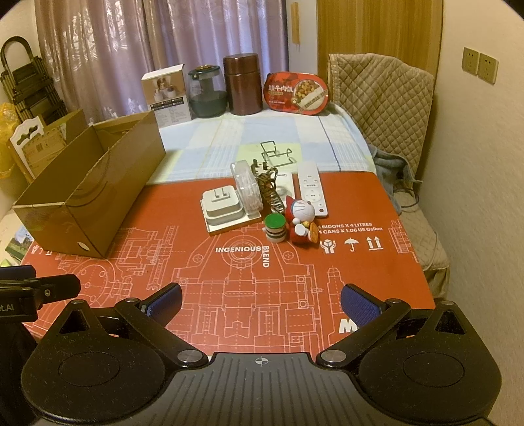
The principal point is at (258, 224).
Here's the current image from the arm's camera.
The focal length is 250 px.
Operator: Find the white remote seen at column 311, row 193 in the camera frame (x forward, y right, z down) and report its coordinates in m.
Robot: (0.417, 0.088, -0.058)
